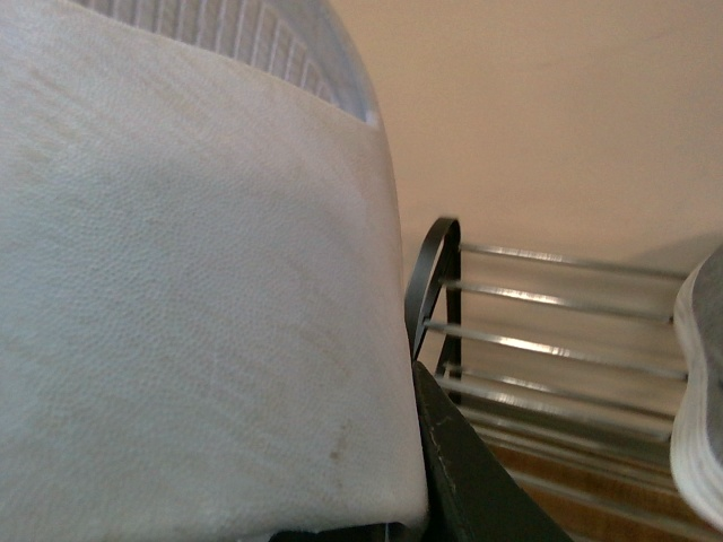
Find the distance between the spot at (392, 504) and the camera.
62 mm

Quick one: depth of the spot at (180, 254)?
60 mm

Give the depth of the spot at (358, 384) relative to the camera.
68 mm

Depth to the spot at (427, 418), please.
73 mm

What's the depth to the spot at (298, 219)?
67 mm

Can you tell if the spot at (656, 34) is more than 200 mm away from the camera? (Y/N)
Y

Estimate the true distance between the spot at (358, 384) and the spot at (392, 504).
17 mm

